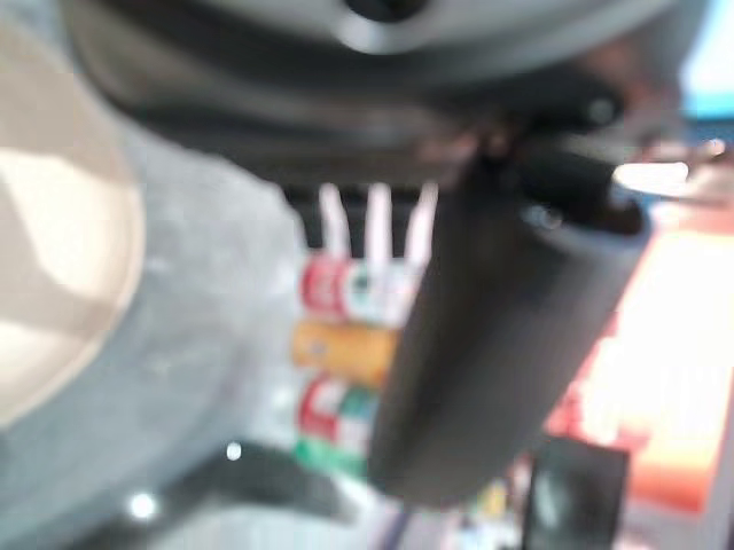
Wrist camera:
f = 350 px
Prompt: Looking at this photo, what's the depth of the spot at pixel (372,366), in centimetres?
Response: 32.6

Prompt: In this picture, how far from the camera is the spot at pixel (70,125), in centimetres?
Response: 15.9

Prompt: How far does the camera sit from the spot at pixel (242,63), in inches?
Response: 1.5

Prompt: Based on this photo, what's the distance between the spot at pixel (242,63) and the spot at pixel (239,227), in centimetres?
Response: 27.1

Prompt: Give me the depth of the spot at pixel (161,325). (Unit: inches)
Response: 9.2

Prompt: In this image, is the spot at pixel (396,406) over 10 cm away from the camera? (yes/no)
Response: no

